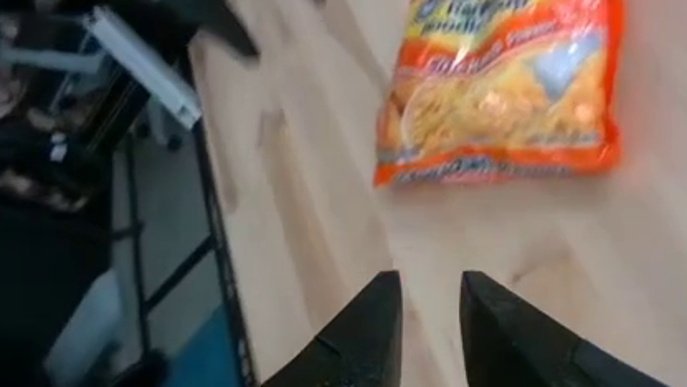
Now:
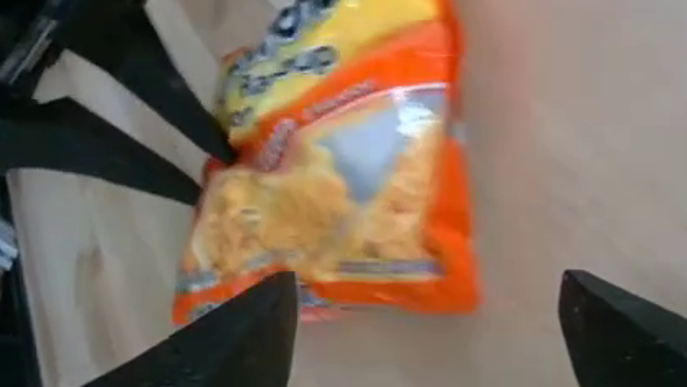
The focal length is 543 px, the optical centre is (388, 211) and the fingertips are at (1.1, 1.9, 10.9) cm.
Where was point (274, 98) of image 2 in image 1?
[482, 22]
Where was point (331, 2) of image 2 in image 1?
out of view
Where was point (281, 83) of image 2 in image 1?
[488, 12]
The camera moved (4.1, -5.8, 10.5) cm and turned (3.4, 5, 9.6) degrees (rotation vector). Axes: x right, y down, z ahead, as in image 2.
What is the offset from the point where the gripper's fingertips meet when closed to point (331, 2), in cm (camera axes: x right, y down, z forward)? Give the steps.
Match in image 1: out of view, so can't triangulate
Estimated depth ≈ 17.6 cm
Right of the camera = (x − centre x) × depth ÷ focal length = (331 − 388) × 17.6 ÷ 543 = -1.8 cm
Down from the camera = (y − centre y) × depth ÷ focal length = (2 − 211) × 17.6 ÷ 543 = -6.8 cm
Offset = (right, down, depth) − fingertips = (-1.8, -6.8, 17.6) − (1.1, 1.9, 10.9) = (-2.9, -8.7, 6.7) cm
Would the fingertips close on that exact spot? no
